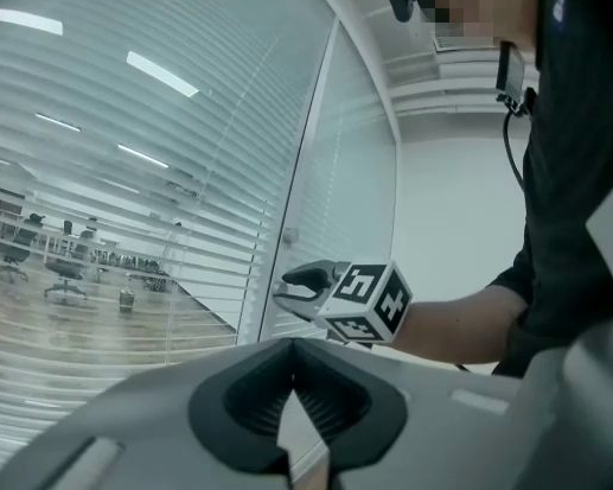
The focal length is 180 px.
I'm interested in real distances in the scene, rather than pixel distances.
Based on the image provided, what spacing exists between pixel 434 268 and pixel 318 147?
2.852 ft

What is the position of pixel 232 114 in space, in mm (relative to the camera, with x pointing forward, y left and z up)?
(242, 116, 214)

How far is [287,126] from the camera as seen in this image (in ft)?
1.104

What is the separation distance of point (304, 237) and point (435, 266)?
848 millimetres

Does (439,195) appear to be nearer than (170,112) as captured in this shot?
No

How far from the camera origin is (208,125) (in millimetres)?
216

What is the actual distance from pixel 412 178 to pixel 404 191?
4.57 inches

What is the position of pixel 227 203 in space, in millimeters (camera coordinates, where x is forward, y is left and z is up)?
(260, 123, 66)

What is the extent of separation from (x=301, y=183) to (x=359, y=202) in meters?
0.329

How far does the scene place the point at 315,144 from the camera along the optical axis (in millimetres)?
415

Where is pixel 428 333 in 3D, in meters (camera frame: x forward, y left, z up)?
(0.196, -0.162, -0.115)

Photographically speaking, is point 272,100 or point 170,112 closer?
point 170,112

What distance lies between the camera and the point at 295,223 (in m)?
0.351

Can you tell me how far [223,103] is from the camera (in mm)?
225

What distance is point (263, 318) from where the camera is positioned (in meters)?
0.307

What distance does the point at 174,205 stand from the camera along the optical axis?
19.8cm

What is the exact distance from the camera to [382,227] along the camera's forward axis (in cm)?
82.1

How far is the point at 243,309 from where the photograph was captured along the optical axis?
28.9 centimetres

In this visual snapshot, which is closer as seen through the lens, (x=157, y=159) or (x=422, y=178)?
(x=157, y=159)

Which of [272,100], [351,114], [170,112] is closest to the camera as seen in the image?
[170,112]

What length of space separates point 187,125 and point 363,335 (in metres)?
0.350

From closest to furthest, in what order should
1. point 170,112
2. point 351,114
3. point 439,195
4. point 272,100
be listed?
point 170,112 < point 272,100 < point 351,114 < point 439,195

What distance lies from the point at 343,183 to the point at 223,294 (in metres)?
0.449
